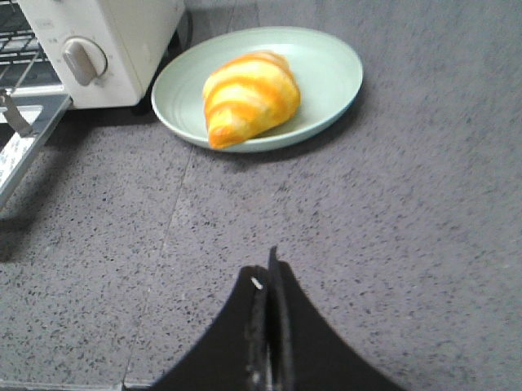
The separation between the fingertips and the plate seen at (325, 65) measures 33.1 cm.
With respect to the gripper tips, the lateral displacement of the bread seen at (250, 94) is 1.1 cm to the left.
